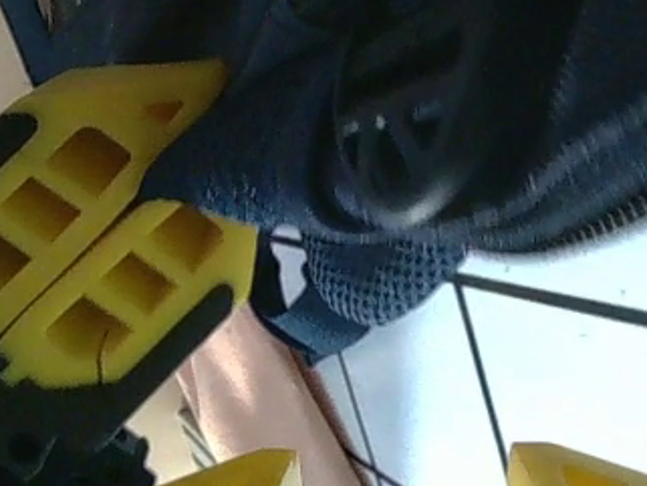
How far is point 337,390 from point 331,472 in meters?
0.038

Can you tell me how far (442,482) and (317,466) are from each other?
0.285ft

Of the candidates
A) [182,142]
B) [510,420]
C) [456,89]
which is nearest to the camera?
[456,89]

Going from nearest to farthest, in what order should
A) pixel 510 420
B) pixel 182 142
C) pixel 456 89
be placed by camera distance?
pixel 456 89 → pixel 182 142 → pixel 510 420

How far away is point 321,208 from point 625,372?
96mm

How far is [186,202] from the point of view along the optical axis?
138mm

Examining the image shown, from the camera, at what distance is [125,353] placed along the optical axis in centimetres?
14.5

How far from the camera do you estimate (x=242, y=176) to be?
124mm

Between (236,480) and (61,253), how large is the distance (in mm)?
71

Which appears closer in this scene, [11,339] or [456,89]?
[456,89]

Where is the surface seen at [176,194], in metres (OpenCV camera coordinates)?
(-0.025, -0.009, 0.139)

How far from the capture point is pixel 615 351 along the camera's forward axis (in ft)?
0.565

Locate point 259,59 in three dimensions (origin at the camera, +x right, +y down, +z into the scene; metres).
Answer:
(-0.010, -0.029, 0.127)

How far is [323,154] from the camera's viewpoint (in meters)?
0.110

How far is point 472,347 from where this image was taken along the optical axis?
0.744ft

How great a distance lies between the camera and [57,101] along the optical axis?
0.138 m

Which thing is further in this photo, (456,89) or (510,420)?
(510,420)

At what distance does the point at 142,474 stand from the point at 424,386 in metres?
0.109

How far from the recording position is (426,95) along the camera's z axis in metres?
0.093

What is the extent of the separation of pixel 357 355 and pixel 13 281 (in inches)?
7.19

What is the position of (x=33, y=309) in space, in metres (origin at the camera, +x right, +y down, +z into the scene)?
(-0.049, 0.011, 0.140)

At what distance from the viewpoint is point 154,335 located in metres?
0.146
